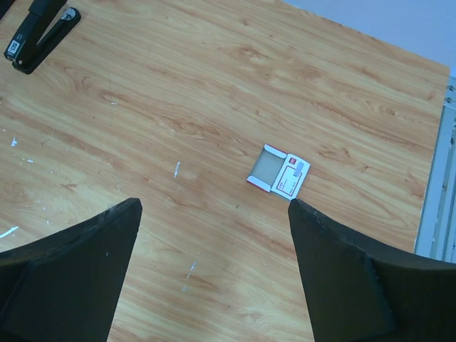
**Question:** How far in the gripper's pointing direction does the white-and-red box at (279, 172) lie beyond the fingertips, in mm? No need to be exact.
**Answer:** Estimated 189 millimetres.

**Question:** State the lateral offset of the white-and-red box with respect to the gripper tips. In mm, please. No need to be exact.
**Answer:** For the white-and-red box: 88 millimetres to the right.

